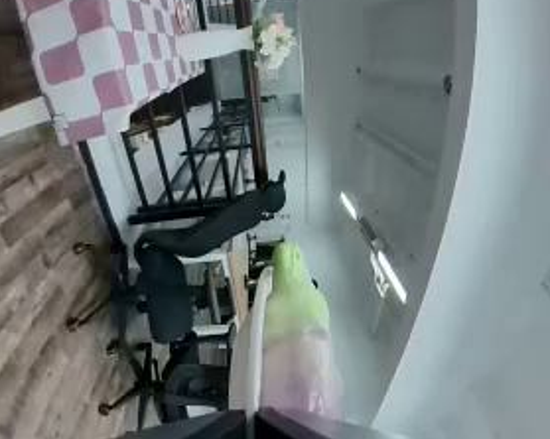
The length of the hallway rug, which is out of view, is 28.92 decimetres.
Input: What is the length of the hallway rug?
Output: 28.92 decimetres
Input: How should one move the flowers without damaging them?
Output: Hold them gently from beneath and avoid squeezing the petals.
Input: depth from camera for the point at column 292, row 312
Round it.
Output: Roughly 0.1m
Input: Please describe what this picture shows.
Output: The picture is a sideways view of an indoor room with office chairs, a wood-patterned floor, a black railing, a checkered cloth and a lit ceiling light.
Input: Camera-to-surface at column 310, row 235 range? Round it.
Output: Roughly 5.8m
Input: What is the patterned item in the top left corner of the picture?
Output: A pink and white checkered cloth
